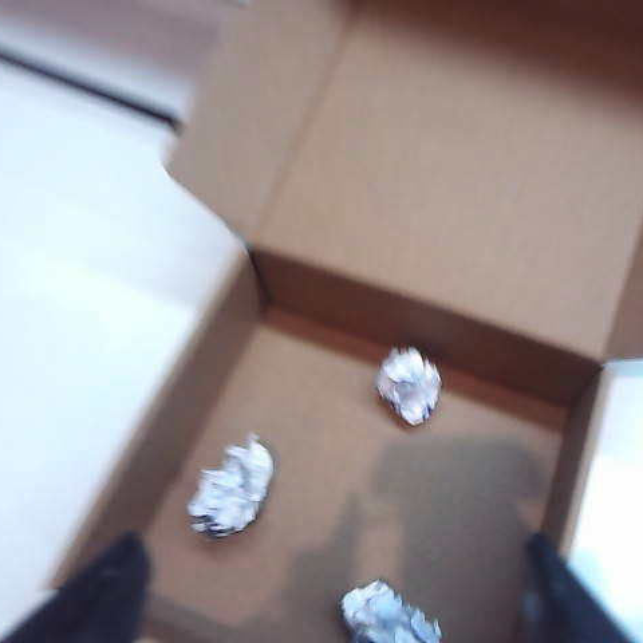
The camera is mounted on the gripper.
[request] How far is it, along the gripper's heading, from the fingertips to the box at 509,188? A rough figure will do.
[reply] 268 millimeters.
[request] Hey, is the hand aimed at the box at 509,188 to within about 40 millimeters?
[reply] No.
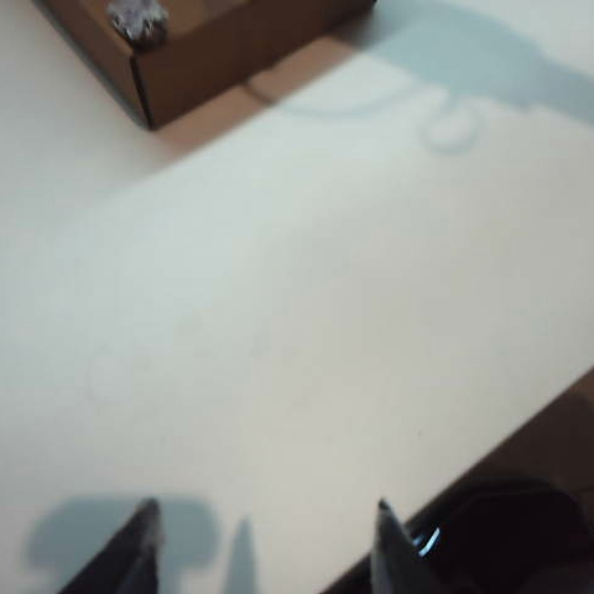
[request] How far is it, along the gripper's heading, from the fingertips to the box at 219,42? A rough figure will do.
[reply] 325 millimeters.
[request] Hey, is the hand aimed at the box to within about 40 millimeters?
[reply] No.
